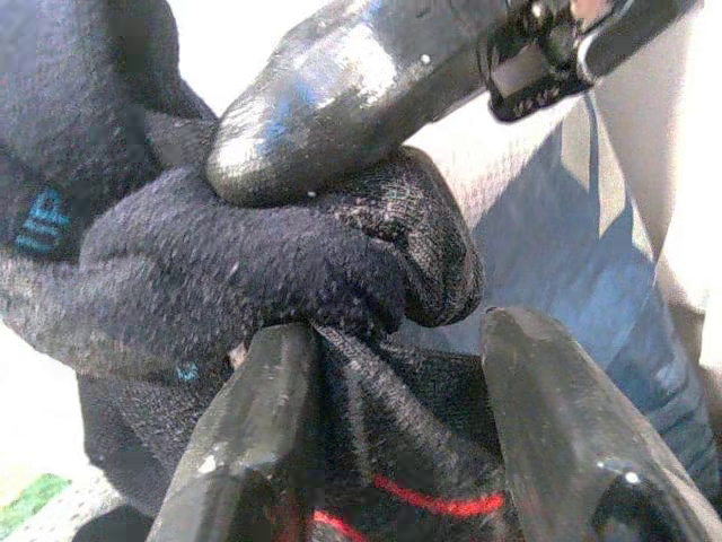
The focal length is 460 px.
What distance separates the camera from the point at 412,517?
0.303 feet

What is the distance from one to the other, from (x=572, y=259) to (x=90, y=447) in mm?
338

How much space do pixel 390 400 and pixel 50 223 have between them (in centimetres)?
7.6

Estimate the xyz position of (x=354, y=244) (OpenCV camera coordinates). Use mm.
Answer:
(-2, -5, 87)

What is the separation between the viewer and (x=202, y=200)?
0.087m

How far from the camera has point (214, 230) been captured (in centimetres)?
8.3

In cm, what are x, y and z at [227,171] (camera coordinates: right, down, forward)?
(-2.5, -1.8, 8.6)

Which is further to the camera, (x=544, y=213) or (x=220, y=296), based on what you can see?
(x=544, y=213)

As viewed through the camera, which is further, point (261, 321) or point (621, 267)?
point (621, 267)

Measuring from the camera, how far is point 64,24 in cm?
8.5

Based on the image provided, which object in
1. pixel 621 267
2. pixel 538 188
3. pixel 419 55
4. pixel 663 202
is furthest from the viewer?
pixel 663 202

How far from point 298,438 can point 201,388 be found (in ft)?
0.136

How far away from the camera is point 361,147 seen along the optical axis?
87mm

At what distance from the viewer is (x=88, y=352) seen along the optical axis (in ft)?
0.279

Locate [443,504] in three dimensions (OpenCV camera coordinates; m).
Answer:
(0.016, 0.047, 0.091)

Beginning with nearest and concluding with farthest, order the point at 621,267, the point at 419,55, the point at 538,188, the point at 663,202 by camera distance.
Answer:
the point at 419,55, the point at 538,188, the point at 621,267, the point at 663,202

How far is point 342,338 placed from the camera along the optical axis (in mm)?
88

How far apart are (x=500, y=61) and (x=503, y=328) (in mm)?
52

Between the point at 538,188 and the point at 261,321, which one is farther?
the point at 538,188

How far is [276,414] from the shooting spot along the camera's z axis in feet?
0.205

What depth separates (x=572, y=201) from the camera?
354mm

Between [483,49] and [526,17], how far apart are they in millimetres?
11

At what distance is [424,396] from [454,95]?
5.9 cm
